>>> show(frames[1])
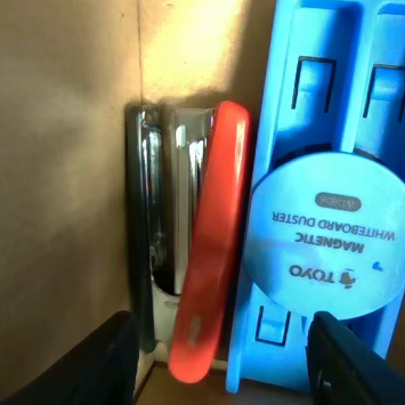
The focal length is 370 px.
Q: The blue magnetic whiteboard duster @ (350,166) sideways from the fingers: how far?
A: 1.5 inches right to line up with the blue magnetic whiteboard duster @ (350,166).
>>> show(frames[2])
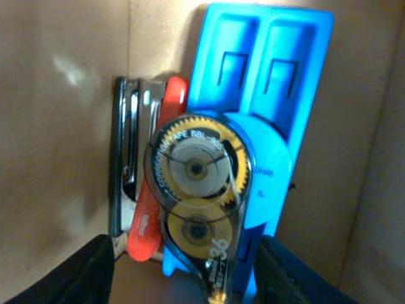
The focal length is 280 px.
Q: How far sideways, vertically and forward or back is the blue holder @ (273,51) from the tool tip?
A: The move is 1.6 inches right, 2.3 inches up and 2.1 inches forward.
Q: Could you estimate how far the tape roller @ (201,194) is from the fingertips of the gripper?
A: Close to 1.0 inches.
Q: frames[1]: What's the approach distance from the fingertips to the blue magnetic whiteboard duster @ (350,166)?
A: The blue magnetic whiteboard duster @ (350,166): 1.0 inches.
